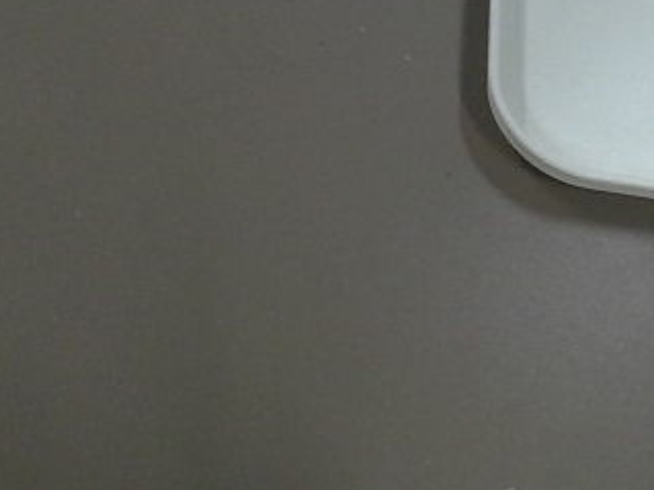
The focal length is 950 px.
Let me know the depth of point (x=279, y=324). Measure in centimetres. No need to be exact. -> The depth is 27 centimetres.
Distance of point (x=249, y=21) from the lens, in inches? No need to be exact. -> Around 12 inches.
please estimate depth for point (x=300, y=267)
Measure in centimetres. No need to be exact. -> I'd estimate 28 centimetres.
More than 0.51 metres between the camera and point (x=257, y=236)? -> no
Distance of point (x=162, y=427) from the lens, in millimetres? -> The camera is 256 millimetres from point (x=162, y=427).
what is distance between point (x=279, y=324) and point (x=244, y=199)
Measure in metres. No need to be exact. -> Around 0.04 metres.
